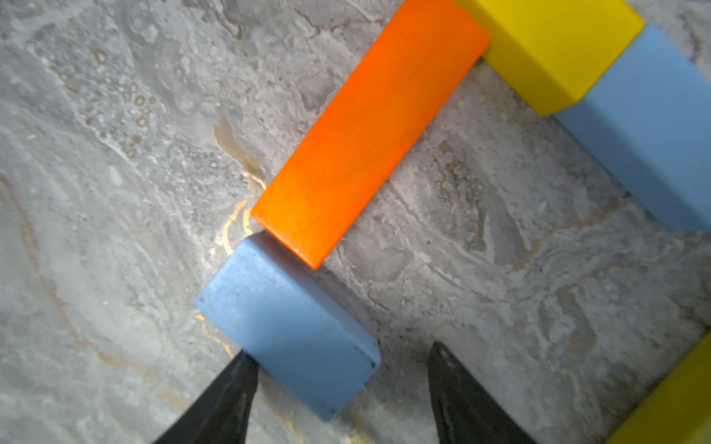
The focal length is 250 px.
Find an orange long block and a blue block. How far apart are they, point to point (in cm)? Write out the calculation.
Orange long block: at (430, 43), depth: about 7.8 cm
Blue block: at (263, 299), depth: about 8.1 cm
Difference in the image plane: about 9.3 cm
Depth difference = 8.1 - 7.8 = 0.3 cm
Straight-line distance = sqrt(difference in the image plane^2 + depth difference^2) = sqrt(9.3^2 + 0.3^2) = 9.3 cm
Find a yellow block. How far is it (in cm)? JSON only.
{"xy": [556, 43], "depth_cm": 7.6}
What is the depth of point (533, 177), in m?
0.094
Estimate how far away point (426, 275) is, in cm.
9.5
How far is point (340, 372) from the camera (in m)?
0.082
